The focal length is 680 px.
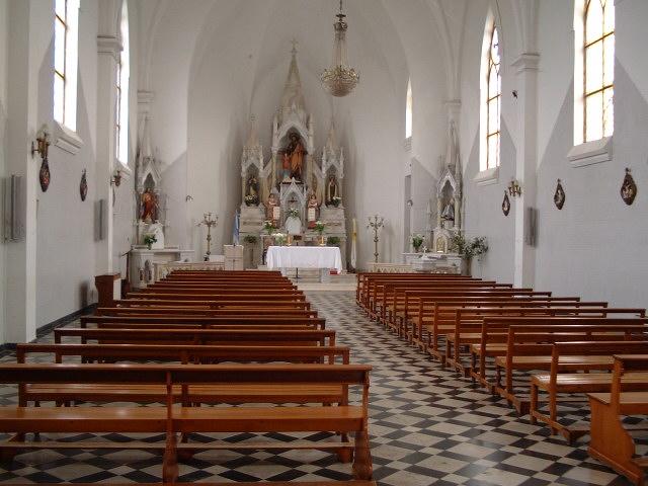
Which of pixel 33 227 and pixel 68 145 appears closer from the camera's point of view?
pixel 33 227

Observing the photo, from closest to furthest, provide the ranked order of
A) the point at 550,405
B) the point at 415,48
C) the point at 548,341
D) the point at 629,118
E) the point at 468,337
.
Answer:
1. the point at 550,405
2. the point at 548,341
3. the point at 468,337
4. the point at 629,118
5. the point at 415,48

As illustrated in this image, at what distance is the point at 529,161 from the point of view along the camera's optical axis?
1589cm

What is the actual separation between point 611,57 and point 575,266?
13.6 ft

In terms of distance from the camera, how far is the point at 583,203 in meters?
13.5

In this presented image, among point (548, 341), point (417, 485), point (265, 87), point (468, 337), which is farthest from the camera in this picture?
point (265, 87)

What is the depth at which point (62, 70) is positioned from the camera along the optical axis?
13.1 meters

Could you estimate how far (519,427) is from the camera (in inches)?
231

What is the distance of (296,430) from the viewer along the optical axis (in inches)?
165

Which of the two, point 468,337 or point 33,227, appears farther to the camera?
point 33,227

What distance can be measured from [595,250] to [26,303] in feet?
32.8

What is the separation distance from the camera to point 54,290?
12.1 meters

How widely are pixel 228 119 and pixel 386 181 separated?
6570mm

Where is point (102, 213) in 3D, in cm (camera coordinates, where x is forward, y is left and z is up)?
(1519, 496, 67)

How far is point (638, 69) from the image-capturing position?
11.4 meters

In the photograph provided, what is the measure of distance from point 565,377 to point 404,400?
5.24ft

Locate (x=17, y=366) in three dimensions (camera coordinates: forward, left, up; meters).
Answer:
(4.04, 1.83, -0.73)

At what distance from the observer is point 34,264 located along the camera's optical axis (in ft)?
33.1

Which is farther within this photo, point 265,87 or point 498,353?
point 265,87

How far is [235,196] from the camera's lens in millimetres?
27078

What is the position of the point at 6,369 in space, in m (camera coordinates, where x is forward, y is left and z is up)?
(3.98, 1.87, -0.74)

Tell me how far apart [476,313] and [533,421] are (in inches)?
118

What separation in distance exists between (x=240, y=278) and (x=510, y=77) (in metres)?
8.82
